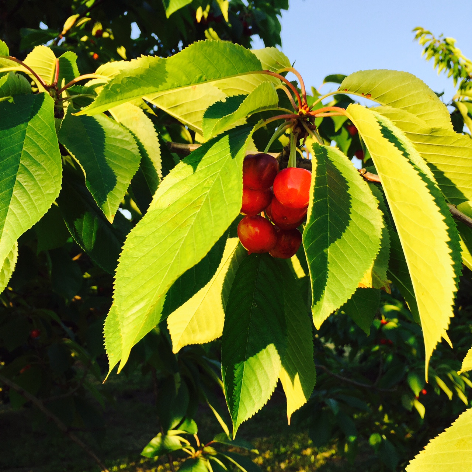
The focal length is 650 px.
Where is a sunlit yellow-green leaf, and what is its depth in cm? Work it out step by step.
Location: (415, 222)
Edges: (381, 116), (426, 377)
Apparent size = √((426 - 381)² + (377 - 116)²) = 265 px
Real size ≈ 12.2 cm
Distance = focal length · real size / apparent size = 650 · 12.2 / 265 = 29.9 cm
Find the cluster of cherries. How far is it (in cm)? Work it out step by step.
Location: (274, 205)
Edges: (272, 156), (272, 256)
Apparent size = 256 - 156 = 100 px
Real size ≈ 5.9 cm
Distance = focal length · real size / apparent size = 650 · 5.9 / 100 = 38.4 cm
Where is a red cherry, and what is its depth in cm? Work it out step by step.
Location: (293, 187)
Edges: (292, 167), (294, 207)
Apparent size = √((294 - 292)² + (207 - 167)²) = 40 px
Real size ≈ 2.3 cm
Distance = focal length · real size / apparent size = 650 · 2.3 / 40 = 37.4 cm
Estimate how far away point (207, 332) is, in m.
0.43
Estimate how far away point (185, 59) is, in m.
0.36
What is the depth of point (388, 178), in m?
0.32
